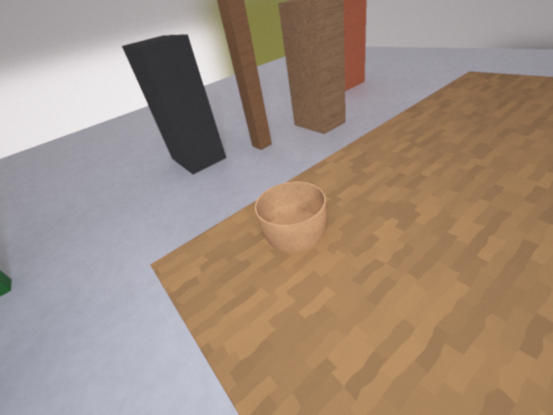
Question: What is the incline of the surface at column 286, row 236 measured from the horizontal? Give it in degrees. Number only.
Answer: 88

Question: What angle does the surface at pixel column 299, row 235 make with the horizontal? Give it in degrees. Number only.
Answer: 87

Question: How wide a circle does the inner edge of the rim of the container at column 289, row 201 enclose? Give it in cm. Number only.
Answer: 12.8

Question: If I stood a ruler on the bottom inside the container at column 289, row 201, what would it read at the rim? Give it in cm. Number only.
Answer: 7.0

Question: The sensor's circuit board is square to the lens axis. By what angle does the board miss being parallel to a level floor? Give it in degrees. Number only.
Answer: 52

